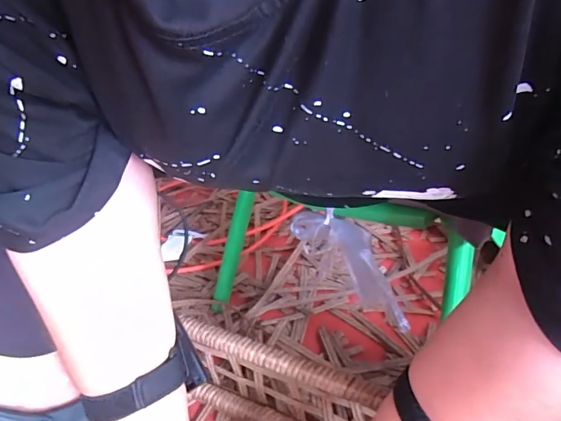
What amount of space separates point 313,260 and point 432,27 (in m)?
0.703

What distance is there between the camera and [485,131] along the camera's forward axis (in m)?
0.161

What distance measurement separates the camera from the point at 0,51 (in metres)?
0.173

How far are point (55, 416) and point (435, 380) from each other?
1.440ft

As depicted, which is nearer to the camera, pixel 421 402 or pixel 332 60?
pixel 332 60

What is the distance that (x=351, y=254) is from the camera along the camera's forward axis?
45.7cm

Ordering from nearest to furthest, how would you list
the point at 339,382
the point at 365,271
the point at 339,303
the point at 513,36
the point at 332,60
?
the point at 513,36 < the point at 332,60 < the point at 339,382 < the point at 365,271 < the point at 339,303

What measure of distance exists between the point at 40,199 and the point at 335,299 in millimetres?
561

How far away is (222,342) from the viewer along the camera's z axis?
1.521 ft

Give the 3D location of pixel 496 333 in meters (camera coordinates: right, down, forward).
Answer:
(0.116, 0.066, 0.225)

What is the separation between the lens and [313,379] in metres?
0.412

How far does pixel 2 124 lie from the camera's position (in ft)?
0.649

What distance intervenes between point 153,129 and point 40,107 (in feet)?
0.172

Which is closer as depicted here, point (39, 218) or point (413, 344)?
point (39, 218)

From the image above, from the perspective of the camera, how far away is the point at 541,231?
18.0cm

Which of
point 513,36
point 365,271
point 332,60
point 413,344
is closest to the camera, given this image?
point 513,36

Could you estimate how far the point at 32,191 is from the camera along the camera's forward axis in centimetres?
21.9

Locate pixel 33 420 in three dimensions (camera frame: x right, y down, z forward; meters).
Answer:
(-0.274, 0.233, 0.464)

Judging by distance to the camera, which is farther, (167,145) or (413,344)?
(413,344)

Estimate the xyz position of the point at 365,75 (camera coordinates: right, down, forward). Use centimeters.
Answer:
(3.3, -5.2, 16.1)

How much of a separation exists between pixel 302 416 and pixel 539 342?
1.185ft

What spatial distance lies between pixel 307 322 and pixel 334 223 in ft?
0.850

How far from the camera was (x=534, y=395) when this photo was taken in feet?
0.698
